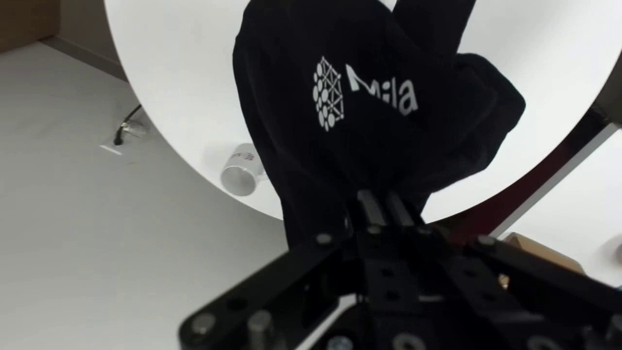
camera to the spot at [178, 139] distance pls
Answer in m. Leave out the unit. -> 0.828
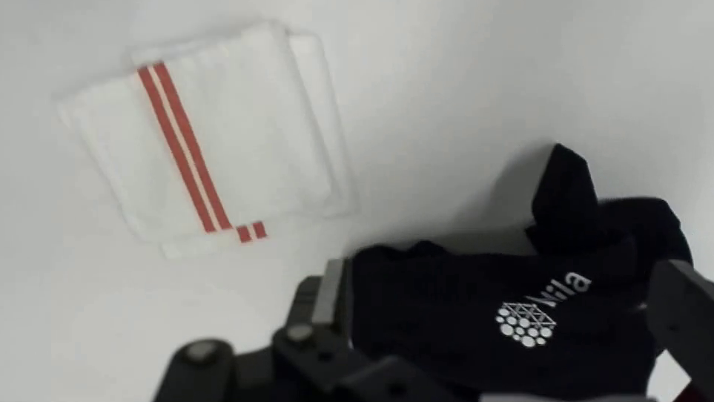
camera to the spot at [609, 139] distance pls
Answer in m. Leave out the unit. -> 0.422
